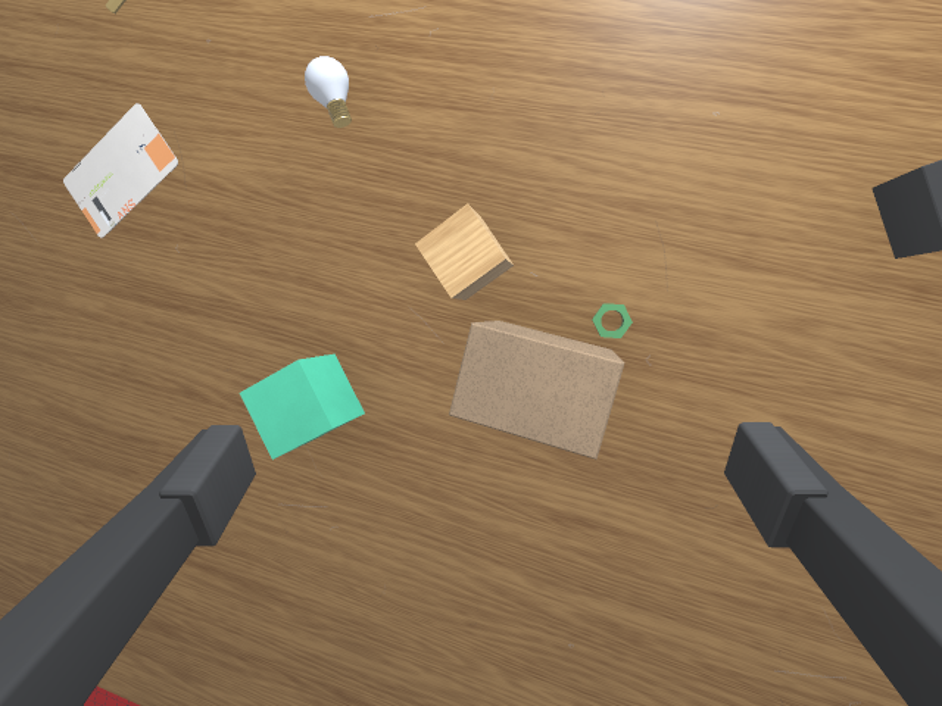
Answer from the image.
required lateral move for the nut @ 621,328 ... right
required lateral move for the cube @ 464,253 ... left
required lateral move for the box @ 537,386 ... right
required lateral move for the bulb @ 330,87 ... left
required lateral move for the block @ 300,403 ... left
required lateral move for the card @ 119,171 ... left
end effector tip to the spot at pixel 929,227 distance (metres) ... 0.254
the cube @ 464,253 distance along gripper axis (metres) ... 0.178
